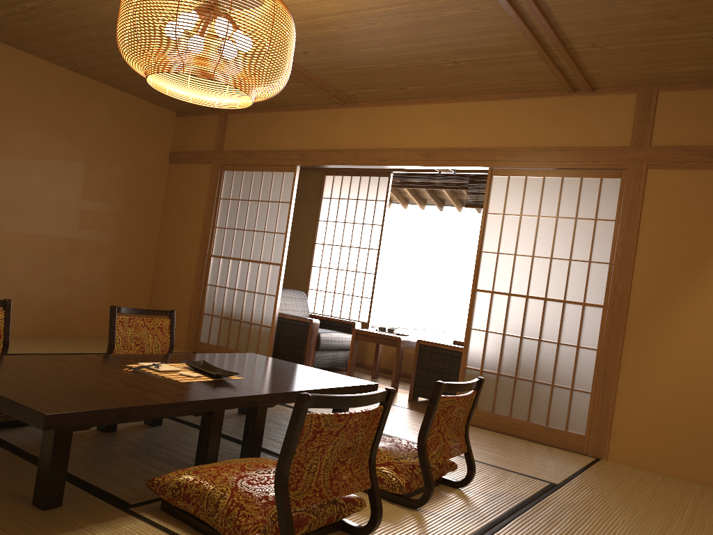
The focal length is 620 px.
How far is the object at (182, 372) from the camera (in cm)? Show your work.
Edges: (124, 368), (241, 378)
Real size ≈ 57.6 cm
Size in pixels = sqrt((241 - 124)^2 + (378 - 368)^2) = 117 px
Depth = focal length * real size / size in pixels = 620 * 57.6 / 117 = 305.2 cm
